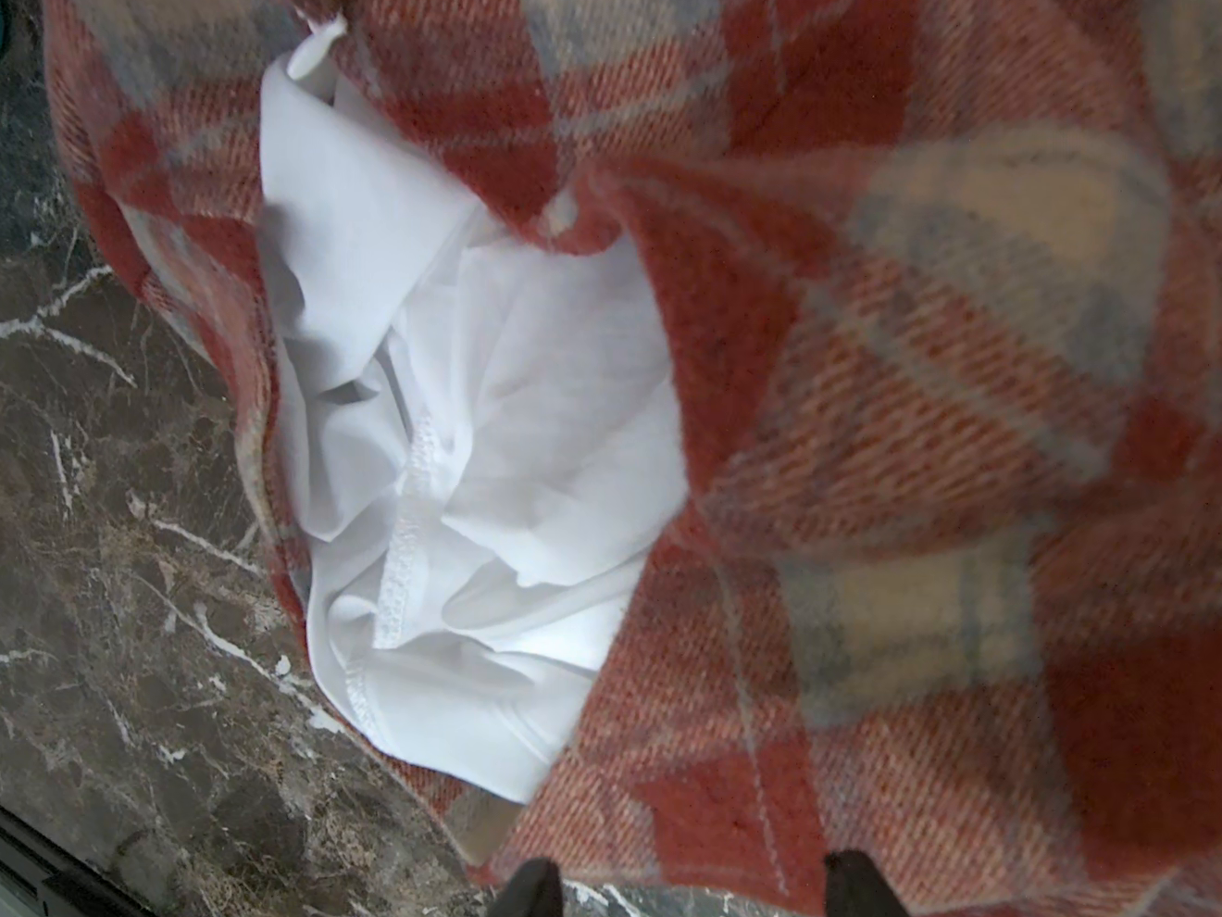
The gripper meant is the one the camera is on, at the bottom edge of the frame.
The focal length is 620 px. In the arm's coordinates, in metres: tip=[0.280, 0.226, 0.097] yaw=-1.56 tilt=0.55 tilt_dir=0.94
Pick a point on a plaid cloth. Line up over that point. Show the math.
Plaid cloth: at (1118, 273)
Going straight down, the gripper lands at: (757, 788)
Error right in the picture ≈ 0.052 m
Error up in the picture ≈ 0.084 m
Picture right, in the arm's axes = (cos(yaw), sin(yaw)) = (cos(-1.56), sin(-1.56)) = (0.011, -1.000)
Picture up, in the arm's axes = (-sin(yaw), cos(yaw)) = (1.000, 0.011)
Move = error right * picture right + error up * picture up = 0.052 * (0.011, -1.000) + 0.084 * (1.000, 0.011) = (0.085, -0.051) m
Target = tip + move = (0.280, 0.226) + (0.085, -0.051) = (0.365, 0.175) m
Distance to move = sqrt(0.085^2 + (-0.051)^2) = 0.099 m
Lined up before the move (within 0.02 m)? 0.099 >= 0.02, so no
